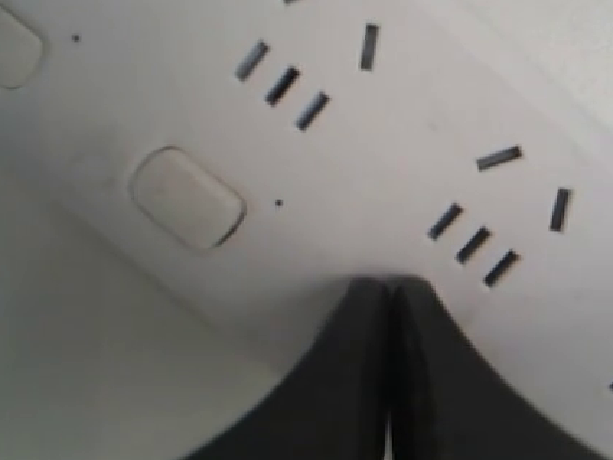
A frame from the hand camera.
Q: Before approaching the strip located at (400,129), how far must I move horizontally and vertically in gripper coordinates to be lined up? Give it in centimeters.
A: right: 0.2 / up: 3.8
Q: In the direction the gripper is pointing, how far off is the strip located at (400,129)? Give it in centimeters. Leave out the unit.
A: 1.4
